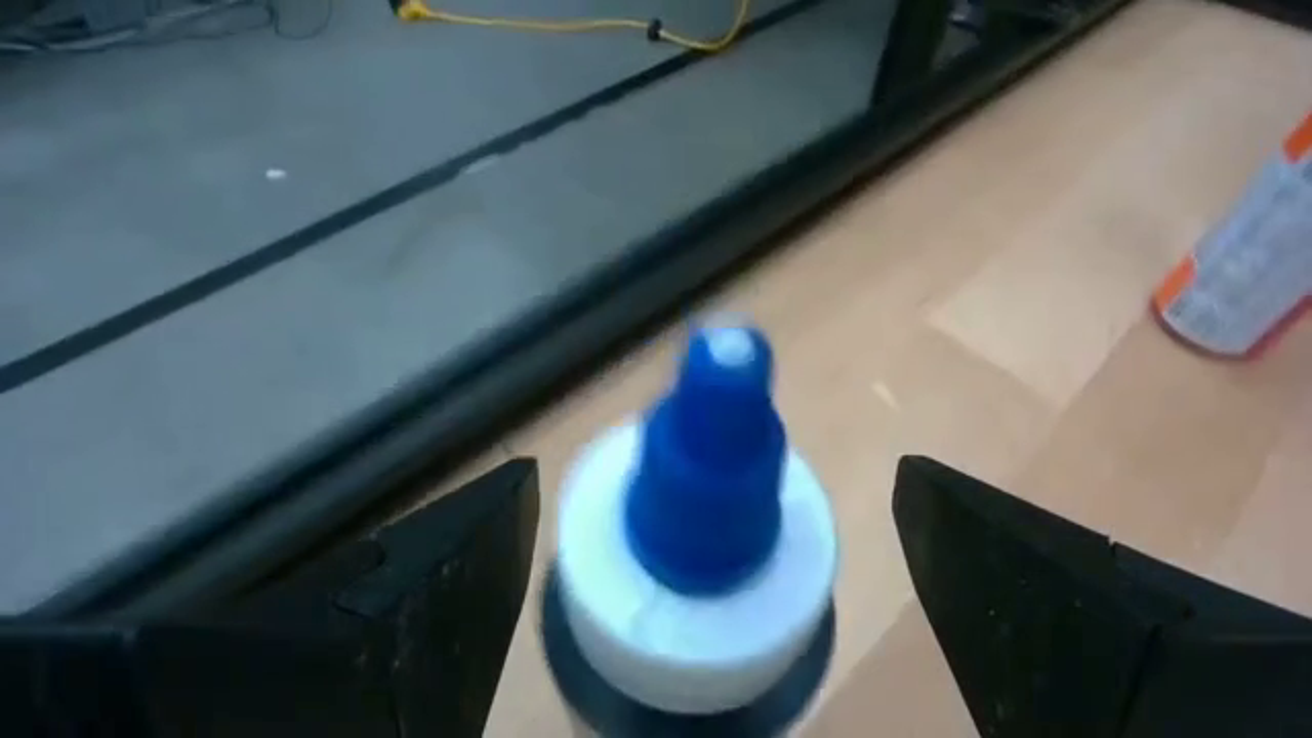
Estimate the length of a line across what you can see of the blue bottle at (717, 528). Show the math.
Physical size ~ 2.6 cm
Edges: (559, 526), (832, 530)
Apparent size = sqrt((832 - 559)**2 + (530 - 526)**2) = 273 px
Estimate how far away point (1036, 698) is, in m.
0.07
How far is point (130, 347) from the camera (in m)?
1.20
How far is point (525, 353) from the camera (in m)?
0.17
